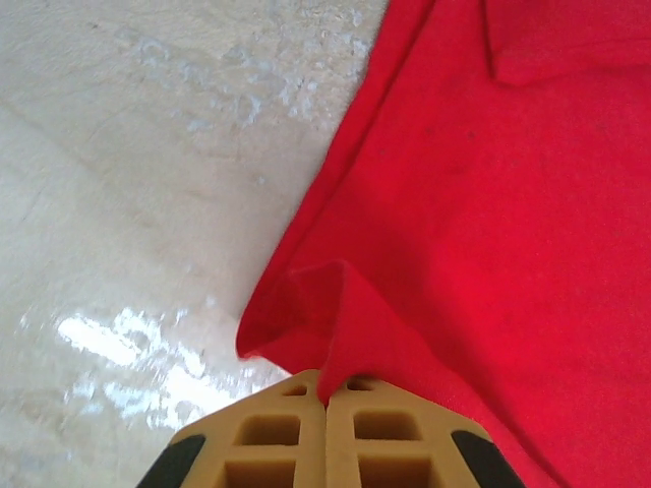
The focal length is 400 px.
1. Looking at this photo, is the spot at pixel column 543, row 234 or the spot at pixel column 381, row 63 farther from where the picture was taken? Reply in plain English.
Farther: the spot at pixel column 543, row 234
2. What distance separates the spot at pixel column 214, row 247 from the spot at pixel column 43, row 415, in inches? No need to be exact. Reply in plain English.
About 4 inches.
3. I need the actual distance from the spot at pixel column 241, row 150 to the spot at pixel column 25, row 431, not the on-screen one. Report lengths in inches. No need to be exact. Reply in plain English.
Estimated: 5 inches.
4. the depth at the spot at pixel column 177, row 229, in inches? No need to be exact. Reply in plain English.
6 inches, roughly.
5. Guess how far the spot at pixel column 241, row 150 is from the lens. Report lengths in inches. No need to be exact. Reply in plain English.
The spot at pixel column 241, row 150 sits about 6 inches away.
